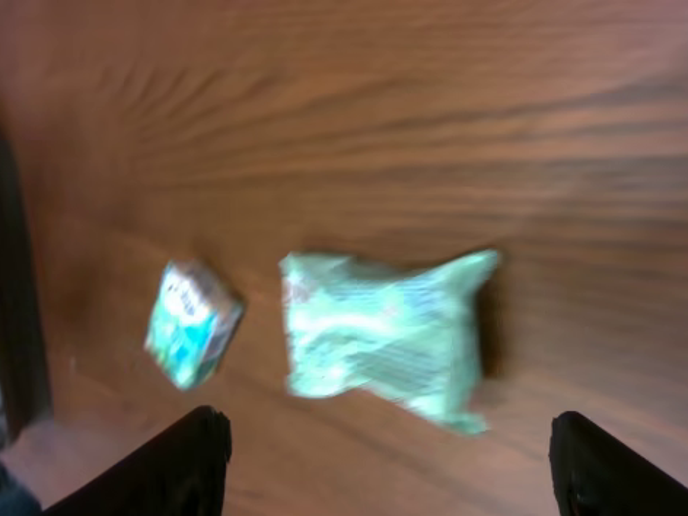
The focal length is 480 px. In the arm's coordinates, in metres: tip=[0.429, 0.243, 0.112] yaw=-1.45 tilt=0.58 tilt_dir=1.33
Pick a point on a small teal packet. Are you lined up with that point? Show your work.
Small teal packet: at (197, 306)
Where the gripper would land: (552, 289)
Gap right in the image: about -0.205 m
Gap up in the image: about -0.041 m
Image right, in the arm's axes = (cos(yaw), sin(yaw)) = (cos(-1.45), sin(-1.45)) = (0.121, -0.993)
Image up, in the arm's axes = (-sin(yaw), cos(yaw)) = (0.993, 0.121)
Move = gap right * image right + gap up * image up = -0.205 * (0.121, -0.993) + (-0.041) * (0.993, 0.121) = (-0.066, 0.199) m
New position = tip + move = (0.429, 0.243) + (-0.066, 0.199) = (0.363, 0.442) m
Length of the move = sqrt((-0.066)^2 + 0.199^2) = 0.210 m
Lined up (within 0.02 m)? 0.210 >= 0.02, so no
